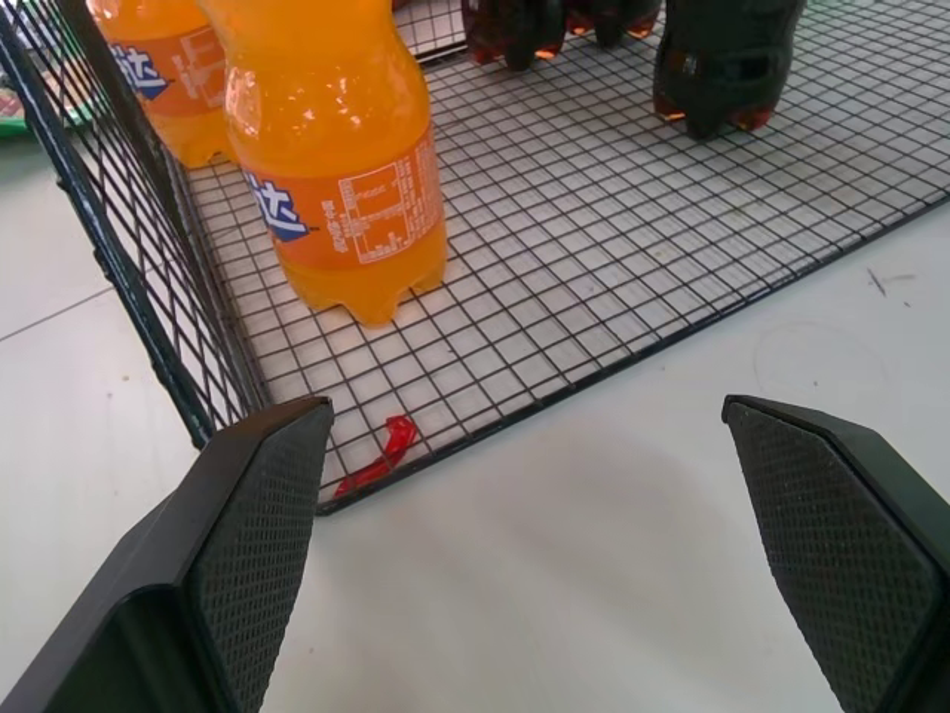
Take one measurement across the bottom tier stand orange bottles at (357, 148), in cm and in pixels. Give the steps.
True size ≈ 5.8 cm
Edges: (245, 173), (432, 132)
Size in the image = √((432 - 245)² + (173 - 132)²) = 191 px
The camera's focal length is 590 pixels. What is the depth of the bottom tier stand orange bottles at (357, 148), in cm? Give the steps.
Depth = focal length · true size / size in the image = 590 · 5.8 / 191 = 17.9 cm
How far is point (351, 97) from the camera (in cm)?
16.0
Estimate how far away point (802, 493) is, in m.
0.080
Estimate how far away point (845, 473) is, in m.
0.071
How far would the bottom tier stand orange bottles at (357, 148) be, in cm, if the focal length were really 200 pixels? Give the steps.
Depth = focal length · true size / size in the image = 200 · 5.8 / 191 = 6.1 cm
